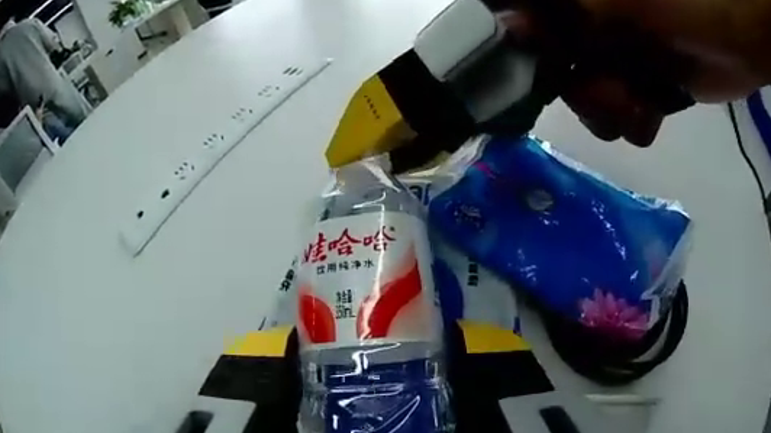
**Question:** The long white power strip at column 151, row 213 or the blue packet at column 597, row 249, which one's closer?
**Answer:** The blue packet.

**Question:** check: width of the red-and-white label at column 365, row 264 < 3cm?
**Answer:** No.

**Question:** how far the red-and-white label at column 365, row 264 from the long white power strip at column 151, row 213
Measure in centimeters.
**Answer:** 23.6cm.

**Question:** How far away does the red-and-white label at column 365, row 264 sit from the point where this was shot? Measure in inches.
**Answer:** 3.9in.

